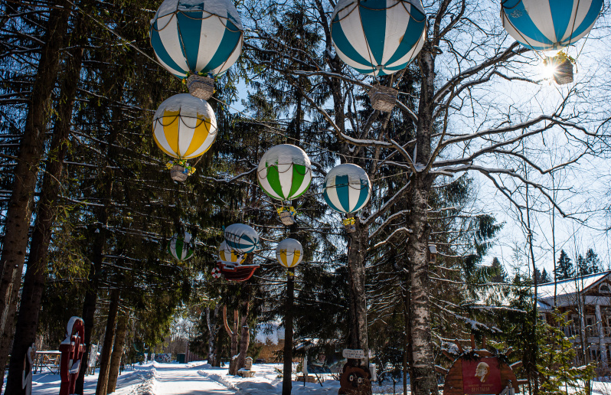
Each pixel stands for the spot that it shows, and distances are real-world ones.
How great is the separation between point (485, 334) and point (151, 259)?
1125 centimetres

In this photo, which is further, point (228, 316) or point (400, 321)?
point (228, 316)

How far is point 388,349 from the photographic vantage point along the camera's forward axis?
17547 mm

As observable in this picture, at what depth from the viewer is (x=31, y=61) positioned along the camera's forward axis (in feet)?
23.9

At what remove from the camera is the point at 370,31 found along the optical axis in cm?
354

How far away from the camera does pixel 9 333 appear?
616 centimetres

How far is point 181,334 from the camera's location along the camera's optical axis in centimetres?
7587

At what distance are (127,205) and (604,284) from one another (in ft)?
92.1

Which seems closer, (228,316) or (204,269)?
(204,269)

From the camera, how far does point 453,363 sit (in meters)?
12.3

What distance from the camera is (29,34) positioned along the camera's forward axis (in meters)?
6.78

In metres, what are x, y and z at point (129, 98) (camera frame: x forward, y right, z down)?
(10.09, -4.36, -2.49)

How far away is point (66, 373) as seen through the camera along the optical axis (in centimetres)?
633

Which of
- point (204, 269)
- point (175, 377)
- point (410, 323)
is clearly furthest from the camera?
point (175, 377)

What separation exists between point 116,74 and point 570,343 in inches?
469

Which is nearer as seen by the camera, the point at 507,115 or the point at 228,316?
the point at 507,115

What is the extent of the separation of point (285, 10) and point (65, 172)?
25.9 feet

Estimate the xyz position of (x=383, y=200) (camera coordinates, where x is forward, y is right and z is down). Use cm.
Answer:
(1381, 274, 11)

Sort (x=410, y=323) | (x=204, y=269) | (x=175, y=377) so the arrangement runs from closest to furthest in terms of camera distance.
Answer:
(x=410, y=323)
(x=204, y=269)
(x=175, y=377)

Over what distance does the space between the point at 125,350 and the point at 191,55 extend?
24.9 m

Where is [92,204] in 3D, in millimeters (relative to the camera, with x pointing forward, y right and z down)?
(7453, -3852, 122)

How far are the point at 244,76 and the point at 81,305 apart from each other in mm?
6801

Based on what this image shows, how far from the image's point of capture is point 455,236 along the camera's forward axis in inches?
575
